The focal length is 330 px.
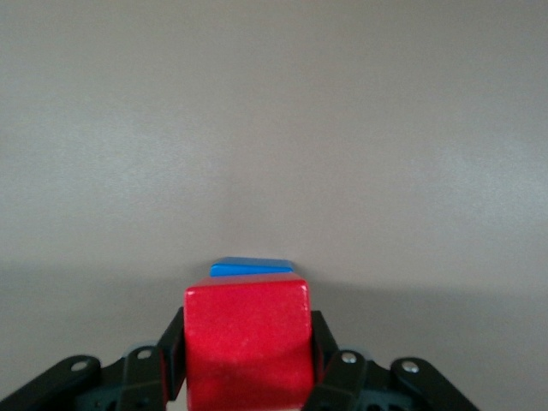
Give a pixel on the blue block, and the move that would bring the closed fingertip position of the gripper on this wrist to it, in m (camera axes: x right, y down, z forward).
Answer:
(252, 267), offset (-0.003, -0.024, 0.032)

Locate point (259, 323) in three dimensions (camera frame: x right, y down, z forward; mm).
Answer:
(-7, 48, 136)

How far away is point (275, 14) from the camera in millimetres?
249

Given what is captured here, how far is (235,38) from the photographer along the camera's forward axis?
24.8cm

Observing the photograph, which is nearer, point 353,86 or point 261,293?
point 261,293

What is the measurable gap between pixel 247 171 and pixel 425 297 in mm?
157

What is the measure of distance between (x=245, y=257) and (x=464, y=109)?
0.195 metres

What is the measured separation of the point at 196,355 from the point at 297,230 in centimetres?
12.5

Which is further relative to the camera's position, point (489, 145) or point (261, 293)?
point (489, 145)

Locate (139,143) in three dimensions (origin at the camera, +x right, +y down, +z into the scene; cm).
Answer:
(-10.1, -4.7, 24.4)

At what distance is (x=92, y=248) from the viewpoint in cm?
24.1

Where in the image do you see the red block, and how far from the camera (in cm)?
(247, 341), 13.5 cm

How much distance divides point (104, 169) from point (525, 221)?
1.018ft

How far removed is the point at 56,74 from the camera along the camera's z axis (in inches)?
9.75

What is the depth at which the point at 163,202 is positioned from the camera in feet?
0.794

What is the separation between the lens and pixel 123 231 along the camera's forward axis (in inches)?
9.49

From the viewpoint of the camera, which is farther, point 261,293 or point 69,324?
point 69,324

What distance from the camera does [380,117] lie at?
0.799ft

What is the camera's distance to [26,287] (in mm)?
240
